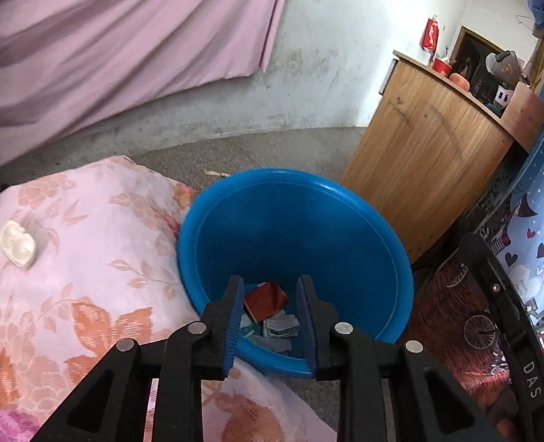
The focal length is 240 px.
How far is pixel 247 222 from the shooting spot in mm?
328

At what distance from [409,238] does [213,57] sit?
0.974 meters

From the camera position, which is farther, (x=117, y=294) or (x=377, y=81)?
(x=377, y=81)

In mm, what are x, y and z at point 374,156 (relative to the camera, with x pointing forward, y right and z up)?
(657, 309, 195)

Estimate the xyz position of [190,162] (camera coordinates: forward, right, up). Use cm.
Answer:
(98.8, -35.9, 25.6)

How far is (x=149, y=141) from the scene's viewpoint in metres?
0.934

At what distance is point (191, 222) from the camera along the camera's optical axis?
0.741ft

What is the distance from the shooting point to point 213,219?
10.33 inches

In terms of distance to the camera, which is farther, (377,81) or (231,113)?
(377,81)

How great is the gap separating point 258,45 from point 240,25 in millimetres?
129

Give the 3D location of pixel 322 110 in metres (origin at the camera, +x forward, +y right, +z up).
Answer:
(1.507, 0.353, 0.765)

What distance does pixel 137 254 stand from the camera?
14.7 centimetres

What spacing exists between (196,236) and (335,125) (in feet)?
5.857

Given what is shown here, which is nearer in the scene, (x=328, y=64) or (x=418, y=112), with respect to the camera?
(x=418, y=112)

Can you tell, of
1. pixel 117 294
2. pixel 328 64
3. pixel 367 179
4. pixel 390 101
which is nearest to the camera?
pixel 117 294

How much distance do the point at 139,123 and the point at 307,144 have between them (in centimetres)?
95.4

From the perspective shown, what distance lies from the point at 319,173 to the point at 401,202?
60.0 cm

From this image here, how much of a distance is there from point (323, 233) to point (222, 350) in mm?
302

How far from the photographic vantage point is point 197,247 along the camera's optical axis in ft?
0.719

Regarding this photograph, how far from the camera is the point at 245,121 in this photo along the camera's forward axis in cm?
120.4

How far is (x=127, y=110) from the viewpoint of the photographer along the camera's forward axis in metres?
0.757

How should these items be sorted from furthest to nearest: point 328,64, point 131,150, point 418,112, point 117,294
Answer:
point 328,64 → point 131,150 → point 418,112 → point 117,294

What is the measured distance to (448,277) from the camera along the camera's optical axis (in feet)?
1.322
